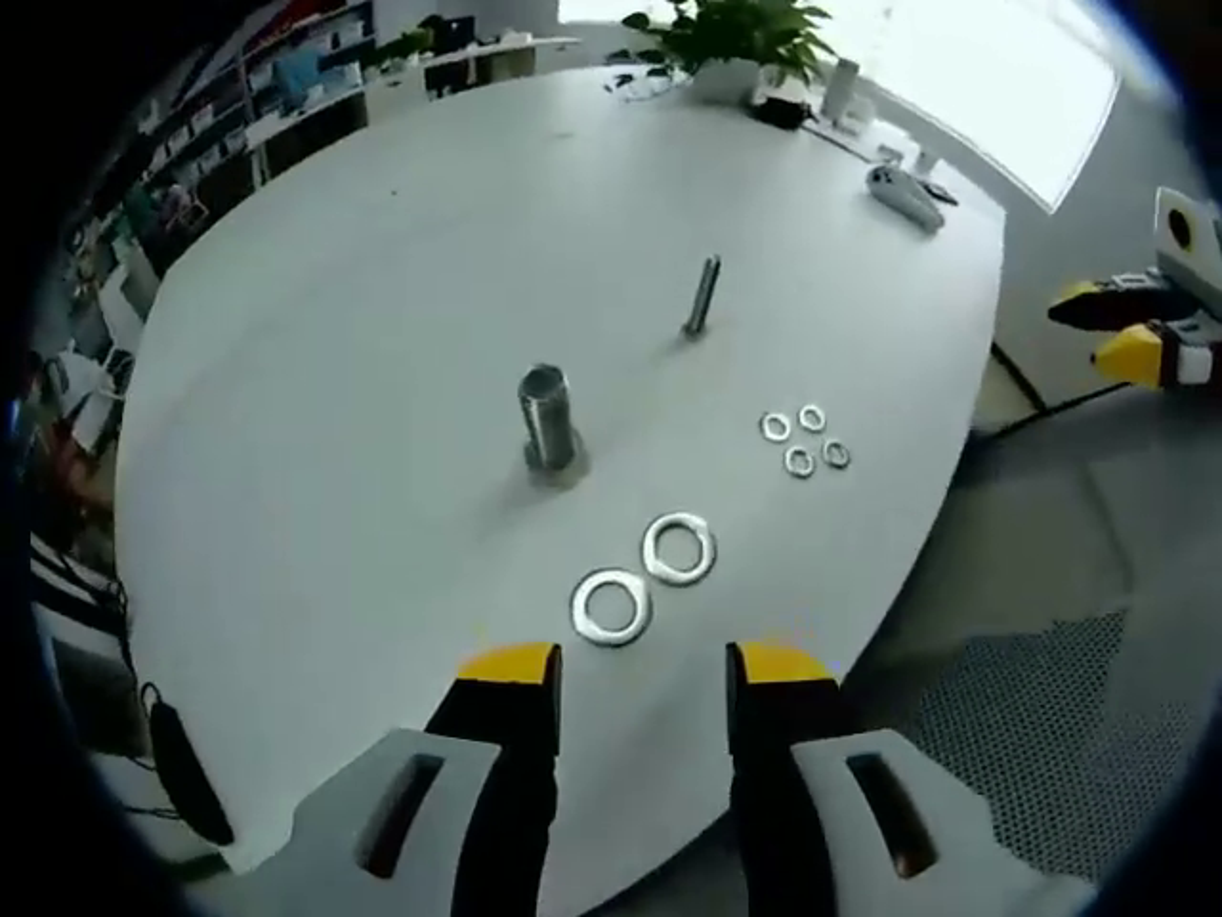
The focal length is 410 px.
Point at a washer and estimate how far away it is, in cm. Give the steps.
Position in the image: (676, 520)
Opposite edges: (642, 549), (715, 549)
Size in the image = 715 - 642 = 73 px
Physical size ~ 3.5 cm
Depth = focal length * physical size / size in the image = 410 * 3.5 / 73 = 19.7 cm
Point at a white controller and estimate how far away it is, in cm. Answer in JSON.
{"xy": [888, 182], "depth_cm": 40.5}
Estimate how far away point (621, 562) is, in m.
0.183
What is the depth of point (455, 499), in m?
0.188
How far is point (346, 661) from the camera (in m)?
0.145
